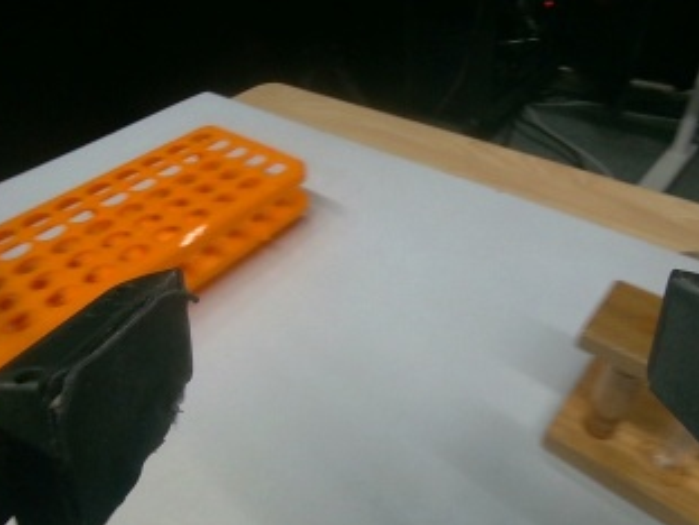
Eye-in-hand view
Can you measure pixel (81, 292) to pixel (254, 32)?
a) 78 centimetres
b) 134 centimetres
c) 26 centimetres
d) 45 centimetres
b) 134 centimetres
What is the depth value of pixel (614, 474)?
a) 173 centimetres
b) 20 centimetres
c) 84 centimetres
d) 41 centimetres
b) 20 centimetres
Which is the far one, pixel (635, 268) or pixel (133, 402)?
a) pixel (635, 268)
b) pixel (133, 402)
a) pixel (635, 268)
